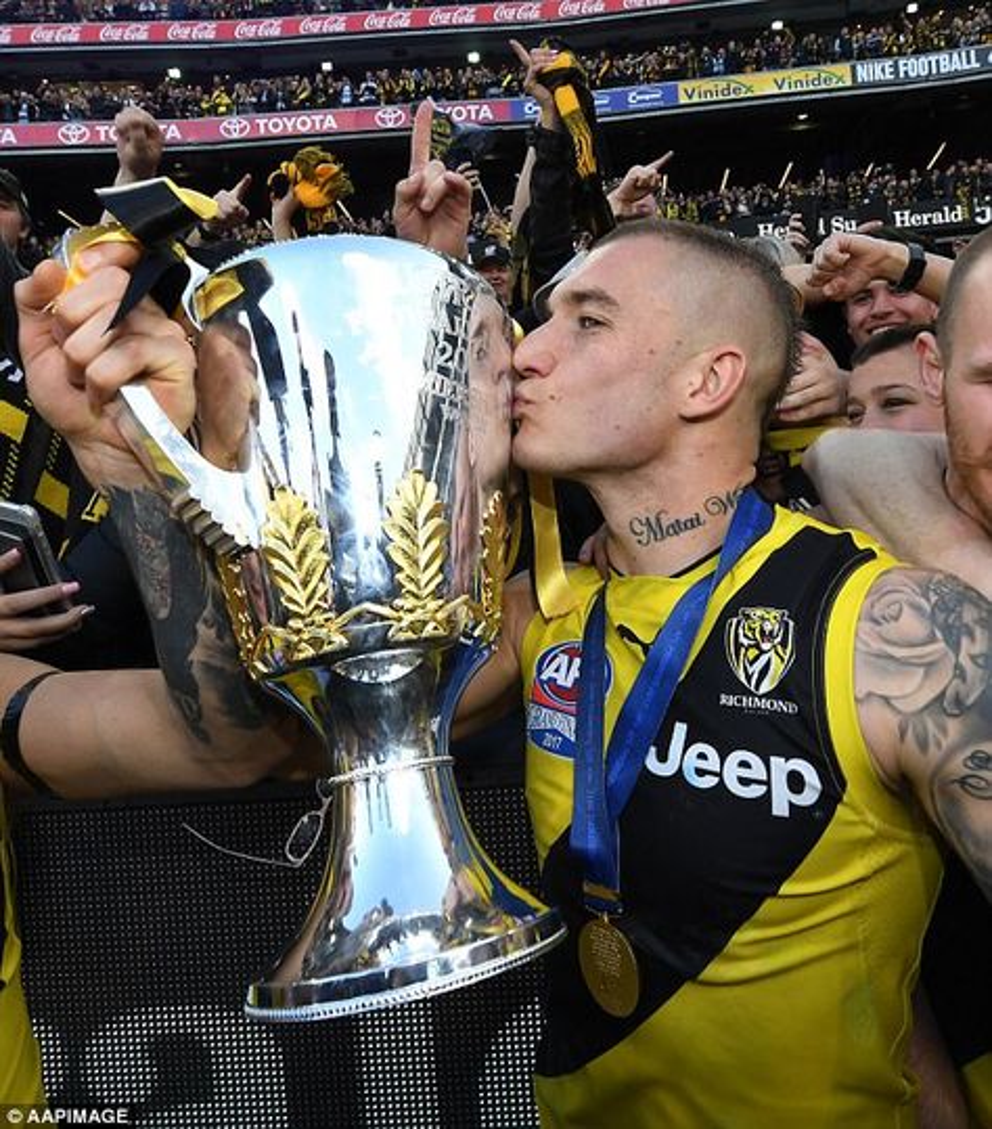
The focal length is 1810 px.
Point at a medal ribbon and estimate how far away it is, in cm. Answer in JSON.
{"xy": [637, 713], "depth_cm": 130.0}
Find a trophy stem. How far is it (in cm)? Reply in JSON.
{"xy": [394, 857], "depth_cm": 113.5}
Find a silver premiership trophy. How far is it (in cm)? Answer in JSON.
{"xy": [361, 581], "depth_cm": 113.6}
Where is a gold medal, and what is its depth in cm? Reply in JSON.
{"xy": [610, 966], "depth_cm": 131.5}
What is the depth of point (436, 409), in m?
1.175
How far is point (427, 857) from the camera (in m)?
1.136
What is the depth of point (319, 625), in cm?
113.2
